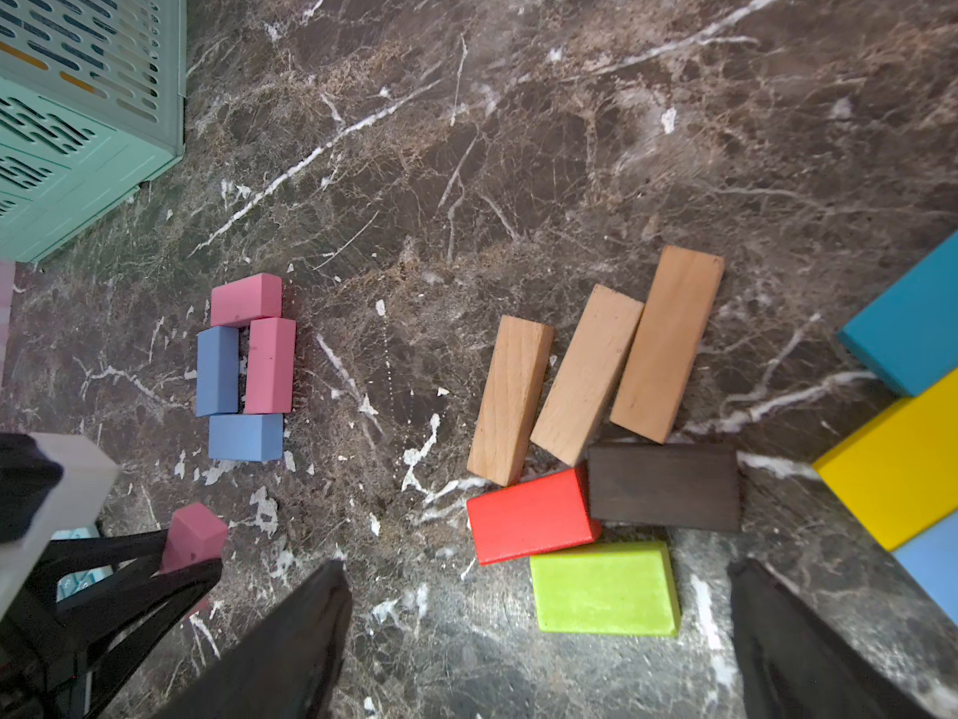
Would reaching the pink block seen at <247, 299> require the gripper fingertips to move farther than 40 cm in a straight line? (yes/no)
no
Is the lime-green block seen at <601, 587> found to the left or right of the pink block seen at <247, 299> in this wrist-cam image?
right
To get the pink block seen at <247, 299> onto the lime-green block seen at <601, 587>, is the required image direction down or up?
down
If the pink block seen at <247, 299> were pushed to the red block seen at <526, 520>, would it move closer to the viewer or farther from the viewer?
closer
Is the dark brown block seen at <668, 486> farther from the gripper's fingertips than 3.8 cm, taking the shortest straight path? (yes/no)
yes
